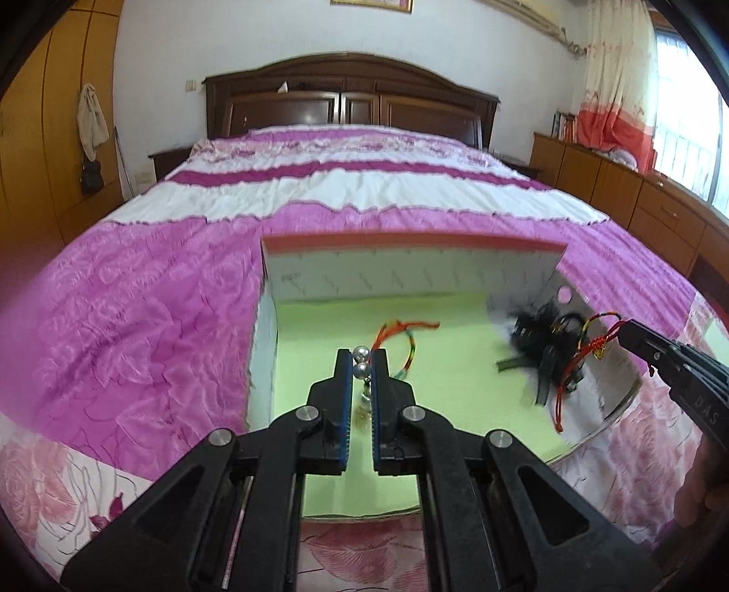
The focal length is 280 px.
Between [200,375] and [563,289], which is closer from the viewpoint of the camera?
[200,375]

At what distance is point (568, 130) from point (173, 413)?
276.2 cm

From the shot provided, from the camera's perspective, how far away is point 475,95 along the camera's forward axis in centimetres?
153.7

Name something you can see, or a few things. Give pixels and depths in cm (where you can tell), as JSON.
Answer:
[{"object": "red cord bracelet", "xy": [588, 346]}, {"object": "open box", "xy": [410, 269], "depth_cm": 21.6}, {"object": "pearl-bead earring", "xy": [361, 362], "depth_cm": 11.5}, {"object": "bed", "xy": [137, 296], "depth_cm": 21.6}, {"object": "multicoloured woven cord bracelet", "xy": [401, 337]}]

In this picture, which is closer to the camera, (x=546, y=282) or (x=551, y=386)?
(x=551, y=386)

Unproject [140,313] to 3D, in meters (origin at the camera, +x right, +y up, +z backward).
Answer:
(-0.203, -0.021, -0.200)

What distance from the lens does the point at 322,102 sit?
1.456 m

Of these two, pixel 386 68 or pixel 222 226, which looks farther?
pixel 386 68

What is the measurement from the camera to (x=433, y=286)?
0.233 meters

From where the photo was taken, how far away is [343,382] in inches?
3.72

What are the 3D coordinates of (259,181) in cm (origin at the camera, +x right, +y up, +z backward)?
(-25.9, 28.5, -65.5)

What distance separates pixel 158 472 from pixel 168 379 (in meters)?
0.080

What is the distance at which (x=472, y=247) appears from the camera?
0.684ft

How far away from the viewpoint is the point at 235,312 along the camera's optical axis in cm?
23.2

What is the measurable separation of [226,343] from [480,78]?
2294 mm

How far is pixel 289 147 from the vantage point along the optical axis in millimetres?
1063

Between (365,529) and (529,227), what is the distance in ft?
1.826

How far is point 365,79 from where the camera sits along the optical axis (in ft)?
4.741
